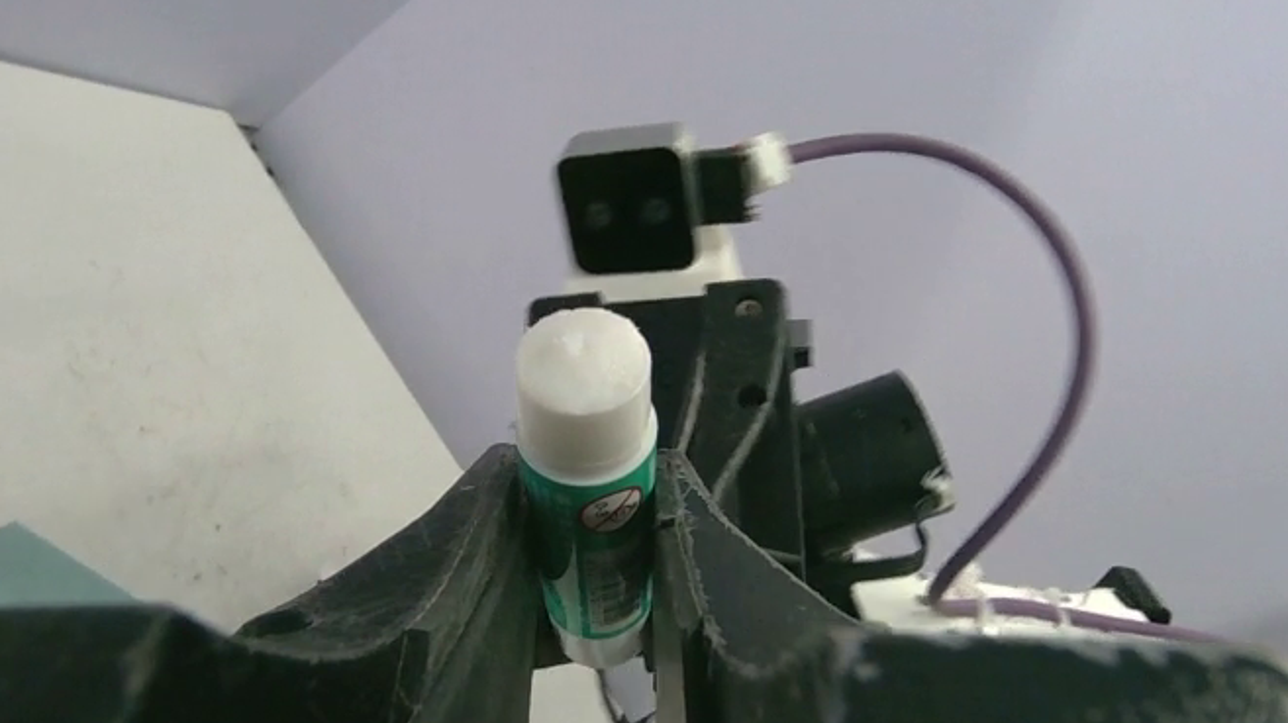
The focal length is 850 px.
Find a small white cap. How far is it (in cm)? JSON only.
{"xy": [581, 355], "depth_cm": 10.5}
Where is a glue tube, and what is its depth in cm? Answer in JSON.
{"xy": [587, 428], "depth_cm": 10.5}
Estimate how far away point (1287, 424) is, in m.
0.785
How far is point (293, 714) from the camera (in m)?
0.046
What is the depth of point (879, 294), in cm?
82.2
